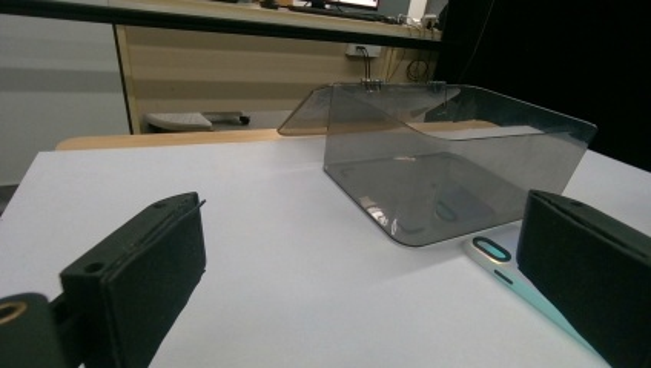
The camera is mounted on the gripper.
<question>Depth to the case seen at 510,279, please.</question>
<answer>Roughly 254 mm.</answer>
<question>Between the box seen at 452,164 and the spot at pixel 161,140, which is further from where the shot was taken?</question>
<answer>The spot at pixel 161,140.</answer>
<question>What's the distance from my viewpoint to the spot at pixel 146,289?</question>
<answer>Roughly 65 mm.</answer>
<question>Depth reading at the spot at pixel 487,236?</question>
<answer>Roughly 303 mm.</answer>
<question>Is the camera closer to the spot at pixel 492,278 than to the spot at pixel 424,86? True or false?</question>
<answer>True.</answer>
<question>Does the spot at pixel 57,28 appear closer to the camera than the spot at pixel 418,339 in this picture? True or false?</question>
<answer>False.</answer>
<question>Taking depth into account, what's the distance between the case seen at 510,279 and the box seen at 452,164?</question>
<answer>Roughly 102 mm.</answer>
